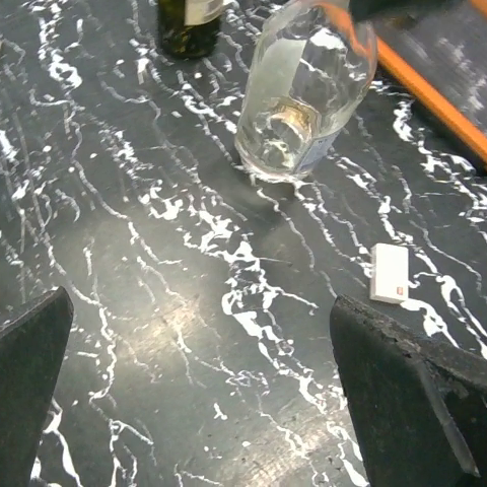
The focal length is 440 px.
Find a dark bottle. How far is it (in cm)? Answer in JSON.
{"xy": [192, 40], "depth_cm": 48.6}
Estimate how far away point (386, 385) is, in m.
0.10
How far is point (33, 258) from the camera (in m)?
0.42
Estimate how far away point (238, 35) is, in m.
0.53
